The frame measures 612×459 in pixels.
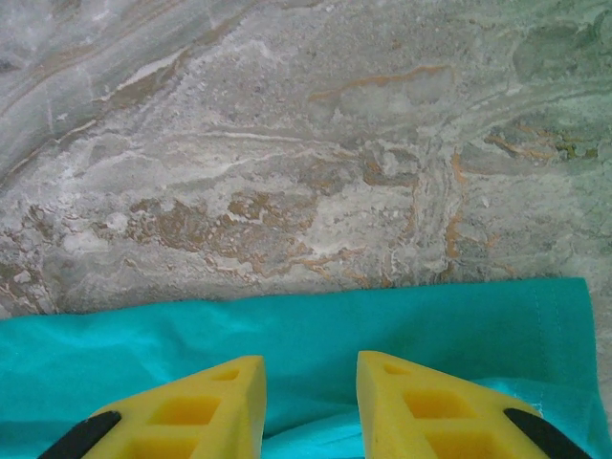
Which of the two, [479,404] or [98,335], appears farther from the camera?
[98,335]

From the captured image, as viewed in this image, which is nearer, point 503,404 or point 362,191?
point 503,404

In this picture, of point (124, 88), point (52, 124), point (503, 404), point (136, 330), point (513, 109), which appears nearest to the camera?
point (503, 404)

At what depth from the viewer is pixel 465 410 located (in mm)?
66

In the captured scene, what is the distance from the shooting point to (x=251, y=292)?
19.6 centimetres

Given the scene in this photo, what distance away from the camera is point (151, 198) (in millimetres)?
221

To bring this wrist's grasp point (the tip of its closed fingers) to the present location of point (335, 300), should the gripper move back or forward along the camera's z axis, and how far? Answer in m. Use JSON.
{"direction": "forward", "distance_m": 0.084}

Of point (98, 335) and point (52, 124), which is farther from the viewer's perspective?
point (52, 124)

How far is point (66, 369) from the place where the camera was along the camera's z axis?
230mm

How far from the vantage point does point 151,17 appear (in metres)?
0.226

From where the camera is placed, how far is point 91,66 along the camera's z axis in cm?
24.2

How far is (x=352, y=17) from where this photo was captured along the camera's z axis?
182mm

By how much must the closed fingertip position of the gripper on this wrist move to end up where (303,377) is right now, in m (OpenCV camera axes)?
(-0.003, 0.035, 0.085)

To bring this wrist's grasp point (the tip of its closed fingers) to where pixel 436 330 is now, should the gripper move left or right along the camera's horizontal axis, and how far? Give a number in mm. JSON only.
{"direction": "right", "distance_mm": 54}

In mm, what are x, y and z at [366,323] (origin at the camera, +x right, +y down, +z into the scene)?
(27, 43, 170)

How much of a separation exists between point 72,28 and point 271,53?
15.5 cm

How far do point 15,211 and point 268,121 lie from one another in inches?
7.96

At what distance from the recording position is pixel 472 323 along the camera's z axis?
155mm

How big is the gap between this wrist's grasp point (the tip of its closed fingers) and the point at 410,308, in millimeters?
84

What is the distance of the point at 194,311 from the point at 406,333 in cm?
11.1

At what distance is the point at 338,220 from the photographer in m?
0.181

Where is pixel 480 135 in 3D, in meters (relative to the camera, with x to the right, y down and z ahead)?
(0.075, -0.041, 0.160)

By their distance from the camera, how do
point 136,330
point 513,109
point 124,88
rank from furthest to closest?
point 124,88 > point 136,330 > point 513,109

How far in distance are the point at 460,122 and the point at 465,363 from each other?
0.340ft

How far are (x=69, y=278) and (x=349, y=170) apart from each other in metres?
0.195

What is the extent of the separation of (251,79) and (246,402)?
17.3 cm

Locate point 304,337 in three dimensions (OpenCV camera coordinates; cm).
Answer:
(-0.1, 5.2, 18.0)
